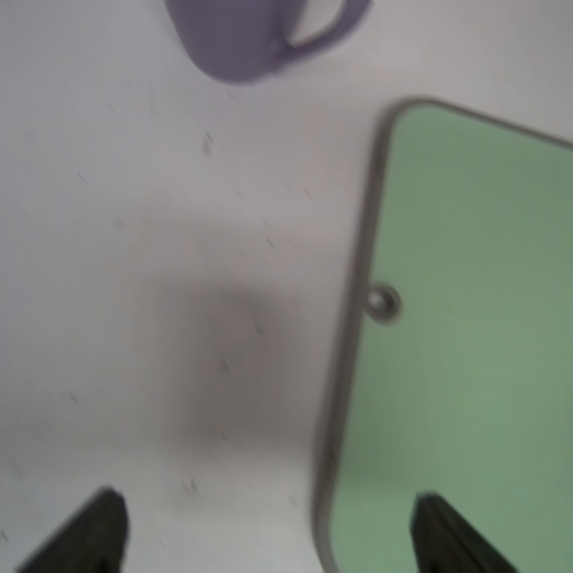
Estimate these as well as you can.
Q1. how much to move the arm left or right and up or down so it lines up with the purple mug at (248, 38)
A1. 12 mm left / 120 mm up

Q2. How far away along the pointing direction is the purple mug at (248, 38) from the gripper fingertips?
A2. about 140 mm

